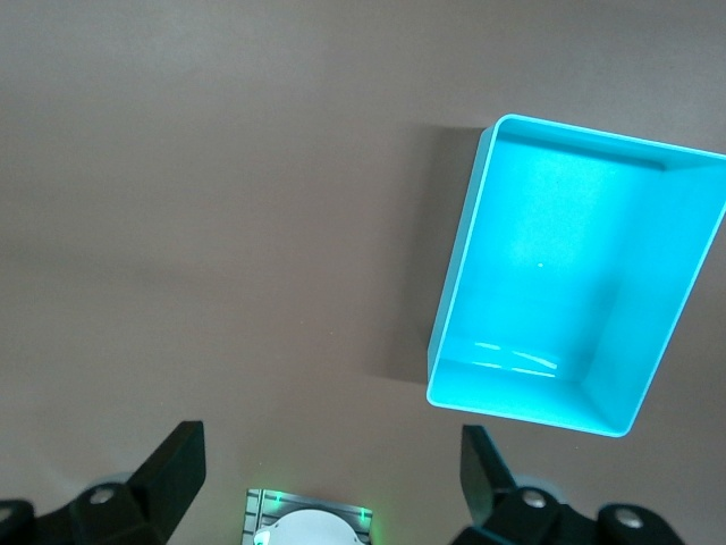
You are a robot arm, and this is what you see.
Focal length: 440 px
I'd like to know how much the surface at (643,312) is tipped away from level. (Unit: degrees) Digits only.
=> 89
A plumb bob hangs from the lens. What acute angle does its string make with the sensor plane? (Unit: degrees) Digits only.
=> 73
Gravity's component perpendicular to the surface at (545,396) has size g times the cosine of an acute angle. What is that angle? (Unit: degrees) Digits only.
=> 89
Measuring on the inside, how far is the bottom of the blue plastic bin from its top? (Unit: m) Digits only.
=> 0.102
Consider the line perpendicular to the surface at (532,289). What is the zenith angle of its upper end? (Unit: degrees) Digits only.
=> 0
